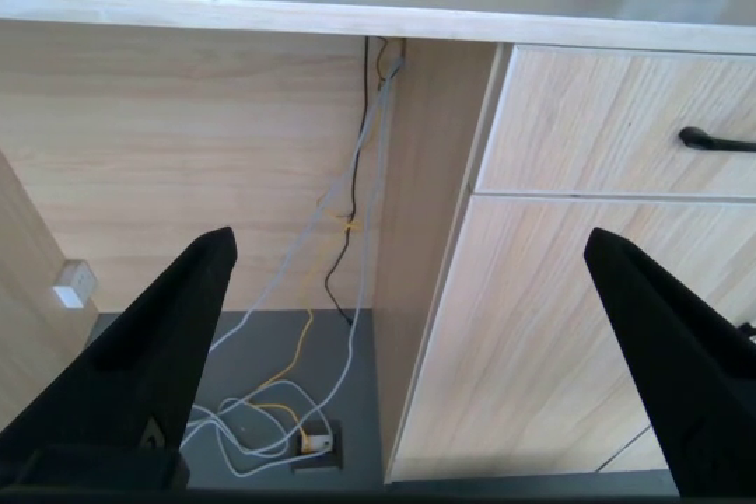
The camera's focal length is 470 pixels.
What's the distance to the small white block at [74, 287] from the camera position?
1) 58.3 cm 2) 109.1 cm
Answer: 2
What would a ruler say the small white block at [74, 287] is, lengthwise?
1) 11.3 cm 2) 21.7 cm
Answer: 1
